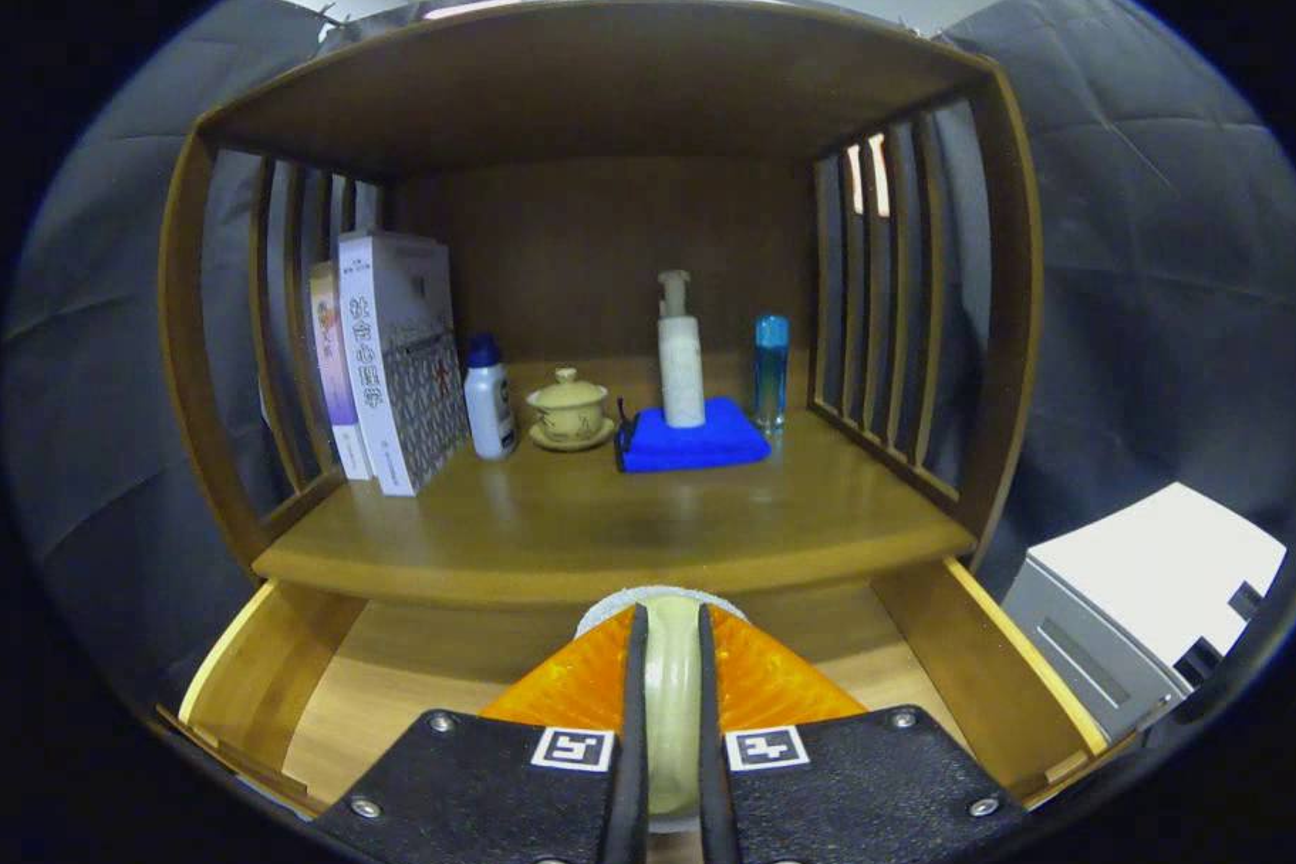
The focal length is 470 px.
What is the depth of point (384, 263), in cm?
30.9
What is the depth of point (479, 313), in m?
0.506
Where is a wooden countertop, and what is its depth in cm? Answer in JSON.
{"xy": [600, 532], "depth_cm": 31.1}
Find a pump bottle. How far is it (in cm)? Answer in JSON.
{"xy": [679, 358], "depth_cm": 46.9}
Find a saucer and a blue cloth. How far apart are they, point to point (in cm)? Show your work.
Saucer: pixel (571, 445), depth ≈ 44.4 cm
Blue cloth: pixel (694, 442), depth ≈ 42.1 cm
Gap in the image plane ≈ 11.7 cm
Depth gap = 44.4 − 42.1 = 2.3 cm
Total distance = √(gap in the image plane² + depth gap²) = √(11.7² + 2.3²) = 11.9 cm
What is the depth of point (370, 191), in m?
0.400
